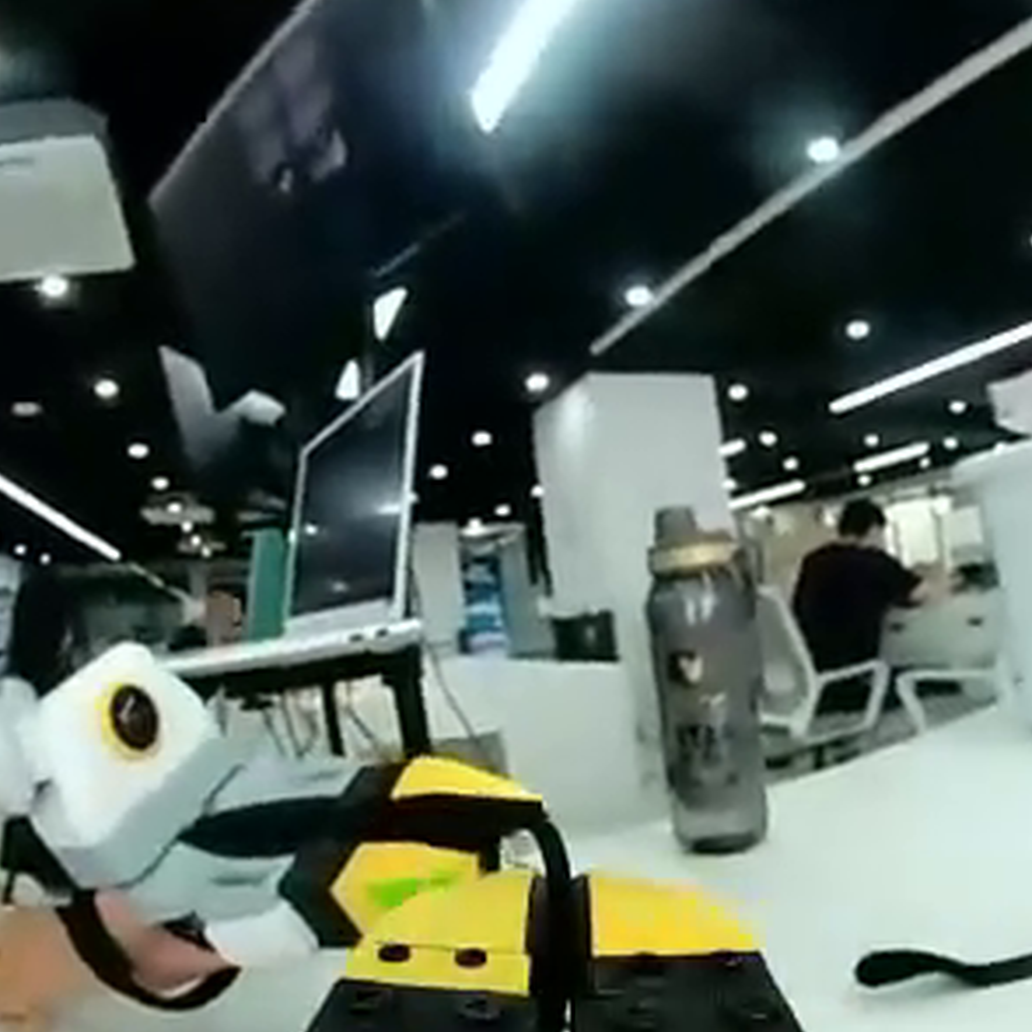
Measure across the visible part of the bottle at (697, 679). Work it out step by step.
Real size ≈ 7.3 cm
Endpoints: (653, 683), (761, 674)
Size in the image = sqrt((761 - 653)^2 + (683 - 674)^2) = 108 px
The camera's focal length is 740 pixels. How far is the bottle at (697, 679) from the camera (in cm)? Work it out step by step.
Depth = focal length * real size / size in the image = 740 * 7.3 / 108 = 50.0 cm
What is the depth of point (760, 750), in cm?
47.7
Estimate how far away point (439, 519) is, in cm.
598.2
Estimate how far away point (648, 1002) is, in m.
0.069
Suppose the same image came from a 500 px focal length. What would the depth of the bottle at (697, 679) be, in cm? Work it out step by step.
Depth = focal length * real size / size in the image = 500 * 7.3 / 108 = 33.8 cm
